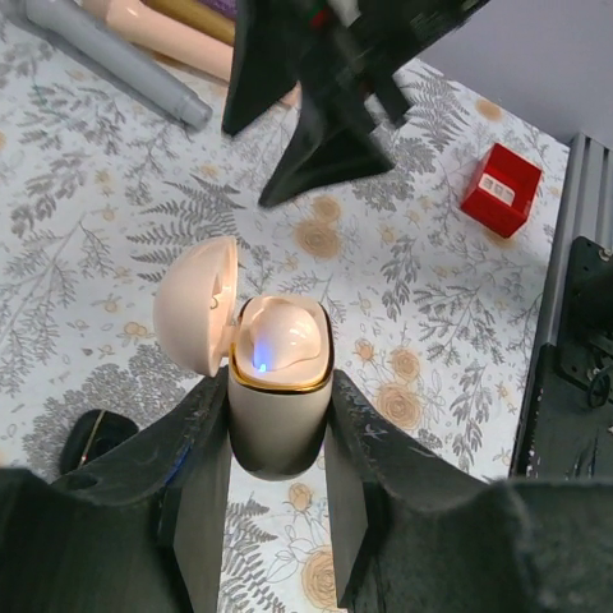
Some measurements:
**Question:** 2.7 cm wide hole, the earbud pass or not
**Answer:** yes

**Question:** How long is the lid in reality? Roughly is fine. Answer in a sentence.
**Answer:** The span of the lid along its longest direction is 3 cm.

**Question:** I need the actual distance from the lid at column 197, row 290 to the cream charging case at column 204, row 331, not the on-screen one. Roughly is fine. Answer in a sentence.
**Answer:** The straight-line distance between the lid at column 197, row 290 and the cream charging case at column 204, row 331 is 1 cm.

